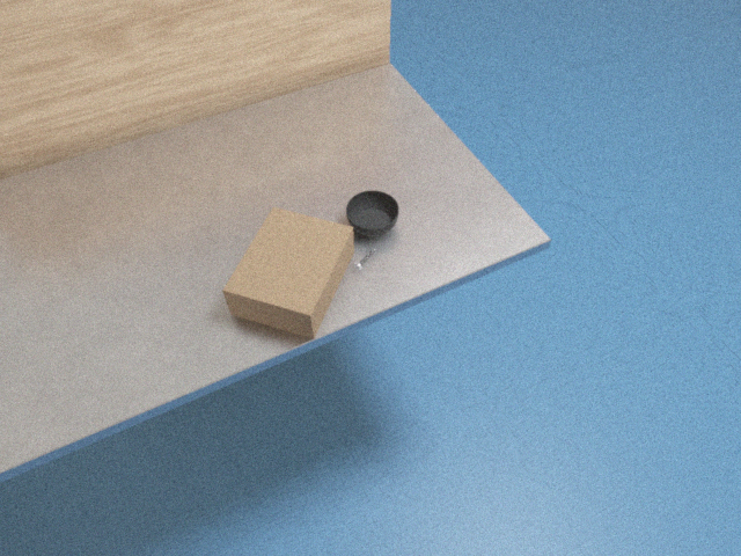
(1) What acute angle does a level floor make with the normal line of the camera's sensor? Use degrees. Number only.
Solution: 53
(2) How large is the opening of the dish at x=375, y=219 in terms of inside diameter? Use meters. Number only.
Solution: 0.102
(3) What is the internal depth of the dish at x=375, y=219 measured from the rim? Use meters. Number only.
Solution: 0.038
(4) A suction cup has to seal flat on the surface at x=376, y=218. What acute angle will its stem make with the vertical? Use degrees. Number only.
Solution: 0
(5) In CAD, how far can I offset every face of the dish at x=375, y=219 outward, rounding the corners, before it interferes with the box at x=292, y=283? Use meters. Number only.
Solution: 0.032
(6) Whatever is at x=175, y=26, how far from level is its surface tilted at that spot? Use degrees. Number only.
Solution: 90
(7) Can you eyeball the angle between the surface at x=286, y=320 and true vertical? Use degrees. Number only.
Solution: 0
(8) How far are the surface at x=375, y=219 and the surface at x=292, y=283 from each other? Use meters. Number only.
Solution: 0.269
